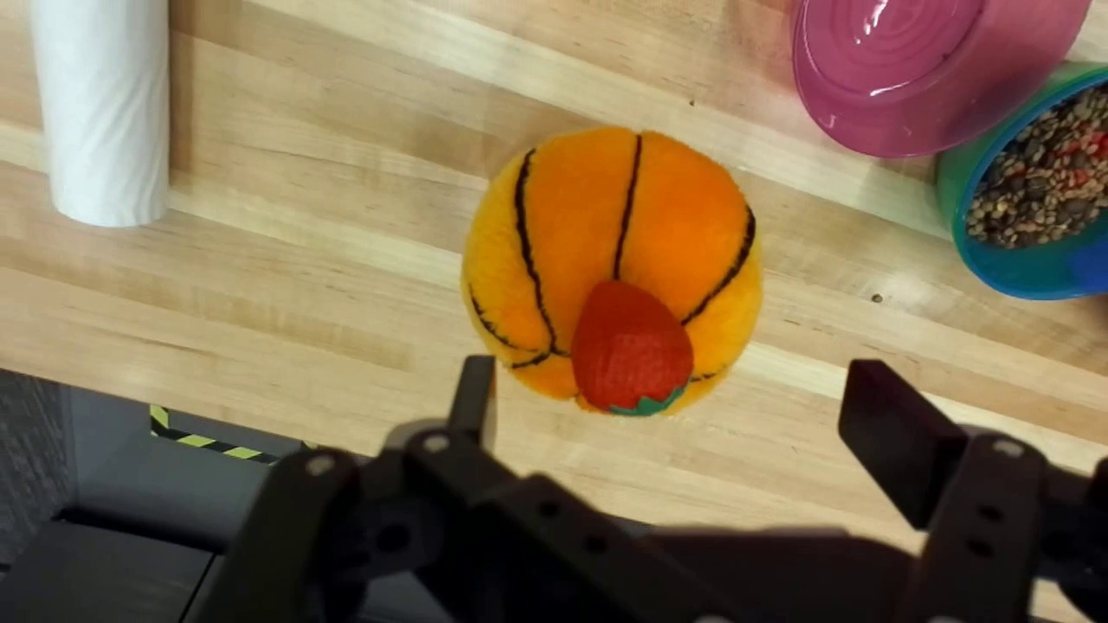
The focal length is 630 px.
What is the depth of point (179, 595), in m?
2.051
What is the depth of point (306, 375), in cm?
45.6
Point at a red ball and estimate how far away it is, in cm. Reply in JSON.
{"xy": [631, 347], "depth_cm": 21.5}
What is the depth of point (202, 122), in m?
0.350
